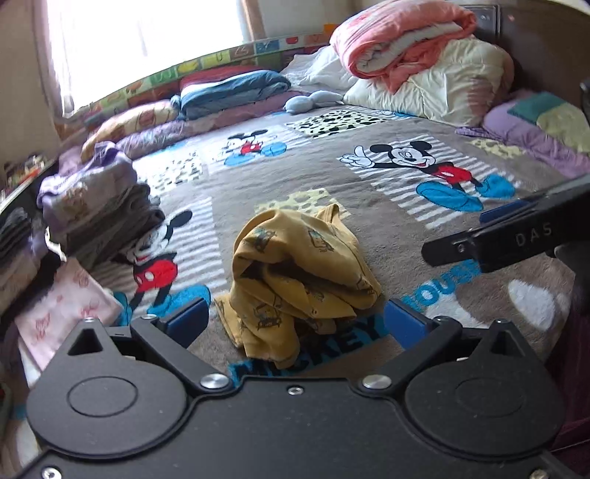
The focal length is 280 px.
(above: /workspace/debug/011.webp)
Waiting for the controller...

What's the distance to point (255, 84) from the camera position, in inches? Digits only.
47.8
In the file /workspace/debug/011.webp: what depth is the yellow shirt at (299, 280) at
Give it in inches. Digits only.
10.6
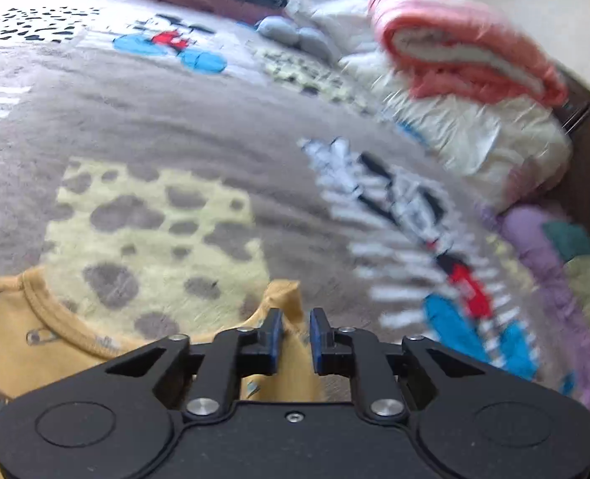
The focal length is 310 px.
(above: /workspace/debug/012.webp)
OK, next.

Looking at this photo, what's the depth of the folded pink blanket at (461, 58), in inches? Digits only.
23.8
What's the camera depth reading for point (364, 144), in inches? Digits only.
17.4
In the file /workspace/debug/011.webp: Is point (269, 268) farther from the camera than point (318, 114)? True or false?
False.
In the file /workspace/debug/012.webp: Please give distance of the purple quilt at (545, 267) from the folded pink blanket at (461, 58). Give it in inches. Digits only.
21.0
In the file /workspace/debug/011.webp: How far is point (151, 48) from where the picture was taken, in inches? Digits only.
51.0
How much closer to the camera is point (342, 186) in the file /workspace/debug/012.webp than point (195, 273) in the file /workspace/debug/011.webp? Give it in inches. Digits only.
2.9
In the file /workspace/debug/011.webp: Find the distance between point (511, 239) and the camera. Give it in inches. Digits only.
3.8
